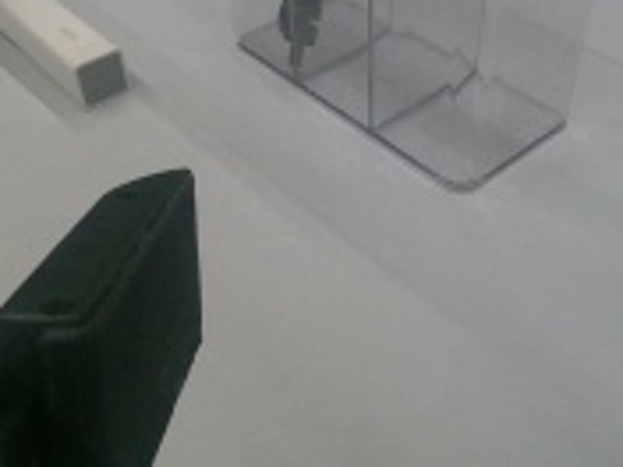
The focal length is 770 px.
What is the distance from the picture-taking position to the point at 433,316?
0.210 m

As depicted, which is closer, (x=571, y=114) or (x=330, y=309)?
(x=330, y=309)

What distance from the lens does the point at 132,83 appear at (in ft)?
0.968

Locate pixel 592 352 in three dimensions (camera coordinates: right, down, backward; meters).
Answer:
(0.073, 0.031, -0.199)

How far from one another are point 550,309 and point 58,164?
0.165 m

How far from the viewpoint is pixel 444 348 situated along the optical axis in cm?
20.2

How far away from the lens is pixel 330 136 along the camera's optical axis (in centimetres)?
26.7

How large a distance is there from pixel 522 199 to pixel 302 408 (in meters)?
0.099

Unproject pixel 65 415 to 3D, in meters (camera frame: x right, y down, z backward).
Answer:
(-0.021, 0.016, -0.069)

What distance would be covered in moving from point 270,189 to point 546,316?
94 mm

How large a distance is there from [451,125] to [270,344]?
0.276ft

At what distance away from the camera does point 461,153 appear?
0.766ft

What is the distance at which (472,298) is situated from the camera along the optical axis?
0.701 ft

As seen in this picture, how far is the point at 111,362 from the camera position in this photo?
0.233 ft

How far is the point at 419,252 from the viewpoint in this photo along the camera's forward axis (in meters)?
0.227

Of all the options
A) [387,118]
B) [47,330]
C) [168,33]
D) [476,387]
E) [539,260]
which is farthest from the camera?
[168,33]

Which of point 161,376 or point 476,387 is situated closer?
point 161,376

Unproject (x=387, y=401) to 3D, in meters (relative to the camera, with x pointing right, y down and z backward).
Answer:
(0.019, 0.041, -0.192)

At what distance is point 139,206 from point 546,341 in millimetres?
143

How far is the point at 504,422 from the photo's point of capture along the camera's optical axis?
186mm

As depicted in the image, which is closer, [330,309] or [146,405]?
[146,405]

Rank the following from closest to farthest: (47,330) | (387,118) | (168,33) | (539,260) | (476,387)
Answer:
1. (47,330)
2. (476,387)
3. (539,260)
4. (387,118)
5. (168,33)

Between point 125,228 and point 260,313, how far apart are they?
131mm
